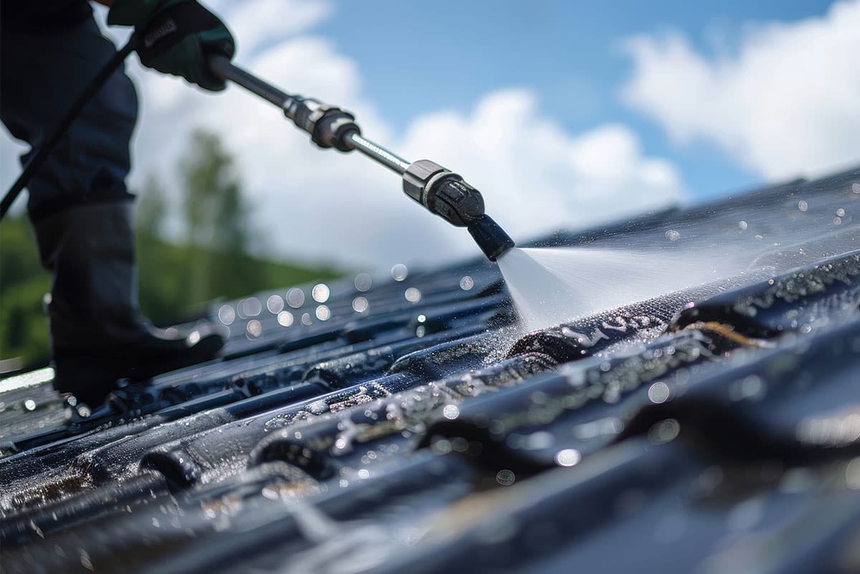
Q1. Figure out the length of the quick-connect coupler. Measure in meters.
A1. 0.11 m

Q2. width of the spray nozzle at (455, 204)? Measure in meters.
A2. 0.05 m

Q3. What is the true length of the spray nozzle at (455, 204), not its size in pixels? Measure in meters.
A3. 0.16 m

